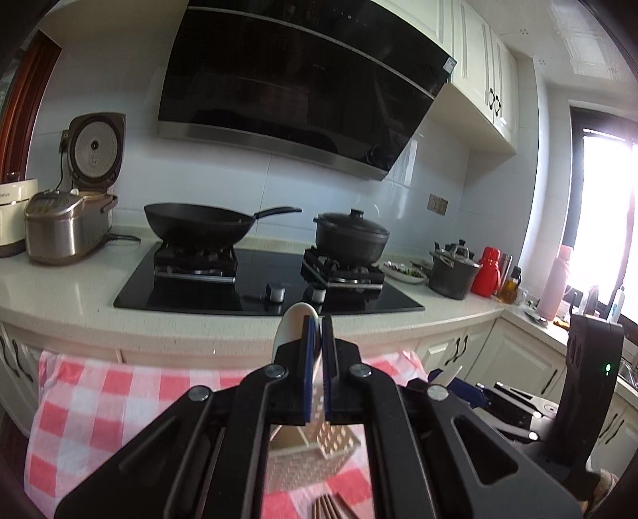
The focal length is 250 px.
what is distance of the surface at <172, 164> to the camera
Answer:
71.9 centimeters
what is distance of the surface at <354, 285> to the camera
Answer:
73.1 centimeters
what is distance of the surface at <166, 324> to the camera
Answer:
35.5 centimeters
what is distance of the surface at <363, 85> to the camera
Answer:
64.5 centimeters
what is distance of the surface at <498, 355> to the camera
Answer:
87.3 centimeters
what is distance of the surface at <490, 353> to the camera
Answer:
91.3 centimeters
